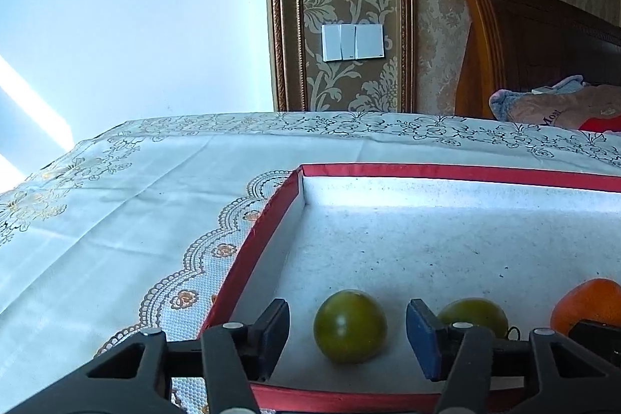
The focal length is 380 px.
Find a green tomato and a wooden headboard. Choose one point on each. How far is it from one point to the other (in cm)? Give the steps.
Green tomato: pixel (351, 328), depth ~ 15.7 cm
Wooden headboard: pixel (528, 39), depth ~ 113.1 cm
Gap across the image ~ 95.2 cm
Depth gap = 113.1 - 15.7 = 97.4 cm
Total distance = sqrt(gap across the image**2 + depth gap**2) = sqrt(95.2**2 + 97.4**2) = 136.2 cm
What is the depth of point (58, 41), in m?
0.547
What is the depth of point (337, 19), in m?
0.806
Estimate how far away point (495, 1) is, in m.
1.008
